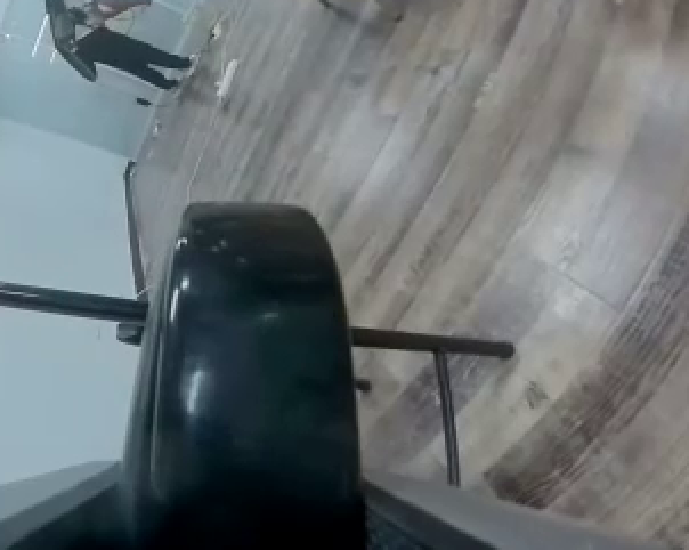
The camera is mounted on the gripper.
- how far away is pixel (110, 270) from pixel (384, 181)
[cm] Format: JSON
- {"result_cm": 199.4}
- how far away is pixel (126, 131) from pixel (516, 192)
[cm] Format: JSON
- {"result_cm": 486.3}
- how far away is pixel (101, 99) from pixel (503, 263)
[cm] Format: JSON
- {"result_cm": 491.3}
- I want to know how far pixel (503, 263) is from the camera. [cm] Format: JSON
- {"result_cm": 58.9}
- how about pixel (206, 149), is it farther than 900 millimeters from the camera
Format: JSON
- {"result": true}
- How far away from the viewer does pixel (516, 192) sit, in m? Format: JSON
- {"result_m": 0.597}
